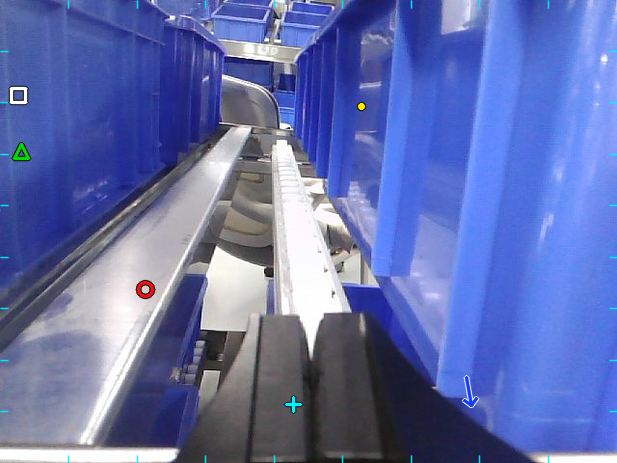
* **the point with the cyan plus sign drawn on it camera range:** 8 centimetres
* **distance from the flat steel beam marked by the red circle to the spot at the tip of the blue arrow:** 16 centimetres
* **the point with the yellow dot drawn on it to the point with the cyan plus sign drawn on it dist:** 32 centimetres
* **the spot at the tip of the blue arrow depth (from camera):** 19 centimetres
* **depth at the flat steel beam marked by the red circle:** 24 centimetres
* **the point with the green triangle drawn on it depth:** 24 centimetres
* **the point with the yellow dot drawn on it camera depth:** 37 centimetres
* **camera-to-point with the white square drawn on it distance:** 23 centimetres
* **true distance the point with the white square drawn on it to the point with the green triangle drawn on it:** 3 centimetres
